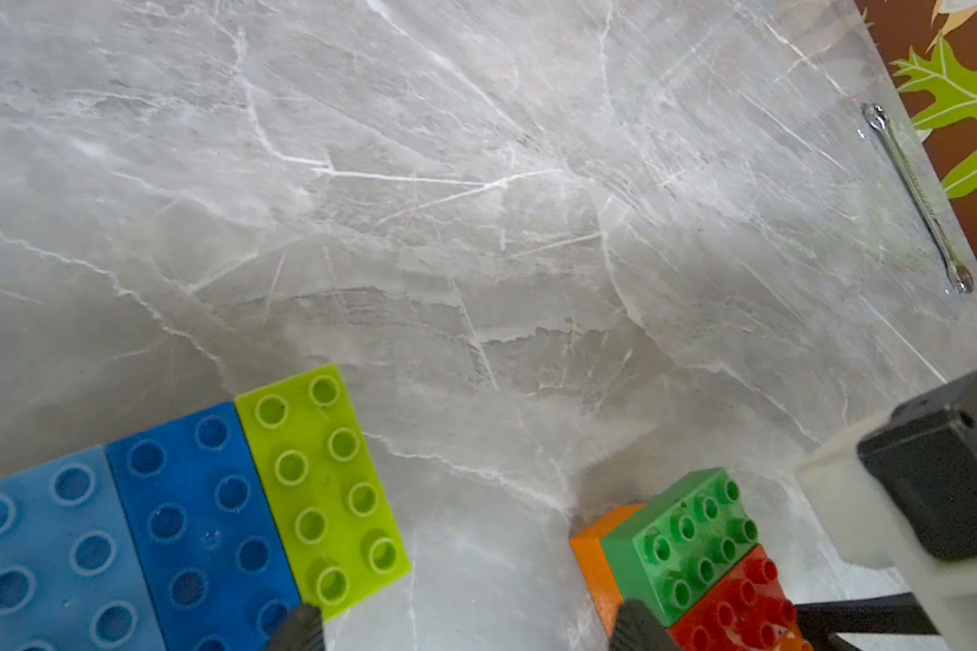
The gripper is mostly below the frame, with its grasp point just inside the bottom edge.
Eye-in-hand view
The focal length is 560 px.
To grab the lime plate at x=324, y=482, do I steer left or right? It's left for the lime plate at x=324, y=482.
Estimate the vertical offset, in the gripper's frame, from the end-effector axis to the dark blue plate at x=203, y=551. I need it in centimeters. Shift 2.6 centimeters down.
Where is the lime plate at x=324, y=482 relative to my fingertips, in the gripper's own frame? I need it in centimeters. It's 4.2 centimeters left, 2.6 centimeters down and 6.3 centimeters forward in the gripper's frame.
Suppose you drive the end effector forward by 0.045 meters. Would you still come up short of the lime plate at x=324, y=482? Yes.
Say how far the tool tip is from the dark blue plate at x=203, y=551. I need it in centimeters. 8.3 centimeters from the fingertips.
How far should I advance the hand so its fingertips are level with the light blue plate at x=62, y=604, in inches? 0.9 inches along the approach axis.
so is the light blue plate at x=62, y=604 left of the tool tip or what Yes.
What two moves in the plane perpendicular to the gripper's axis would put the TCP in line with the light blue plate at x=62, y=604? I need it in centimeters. Move 9.2 centimeters left and 2.3 centimeters down.
